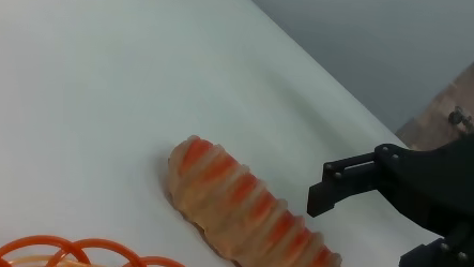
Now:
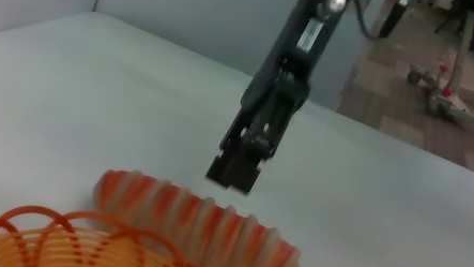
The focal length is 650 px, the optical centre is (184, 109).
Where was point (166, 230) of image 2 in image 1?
[235, 218]
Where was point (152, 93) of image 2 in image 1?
[237, 62]
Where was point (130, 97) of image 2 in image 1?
[216, 58]
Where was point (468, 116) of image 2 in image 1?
out of view
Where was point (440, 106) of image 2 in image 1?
hidden
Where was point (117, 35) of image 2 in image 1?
out of view
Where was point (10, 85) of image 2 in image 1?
[110, 7]
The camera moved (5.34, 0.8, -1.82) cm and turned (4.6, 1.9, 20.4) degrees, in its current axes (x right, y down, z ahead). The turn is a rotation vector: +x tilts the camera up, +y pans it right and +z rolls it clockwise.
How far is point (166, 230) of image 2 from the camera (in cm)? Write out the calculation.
Match in image 1: (235, 218)
Lens distortion: small
Without the rotation = (235, 218) rotated by (-4.6, -1.9, -20.4) degrees = (259, 250)
Shift in x = 259 - 166 = 93 px
Pixels from centre = 259 - 184 = 75 px
Depth = (focal length × move right - pixels from centre × move ahead) / shift = (650 × 5.34 - 75 × (-1.82)) / 93 = (3471 - (-136.5)) / 93 = 3607.5 / 93 = 38.8 cm
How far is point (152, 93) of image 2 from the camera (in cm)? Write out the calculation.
Match in image 1: (237, 62)
Lens distortion: small
Without the rotation = (237, 62) rotated by (-4.6, -1.9, -20.4) degrees = (205, 102)
Shift in x = 205 - 152 = 53 px
Pixels from centre = 205 - 184 = 21 px
Depth = (focal length × move right - pixels from centre × move ahead) / shift = (650 × 5.34 - 21 × (-1.82)) / 53 = (3471 - (-38.22)) / 53 = 3509.22 / 53 = 66.2 cm
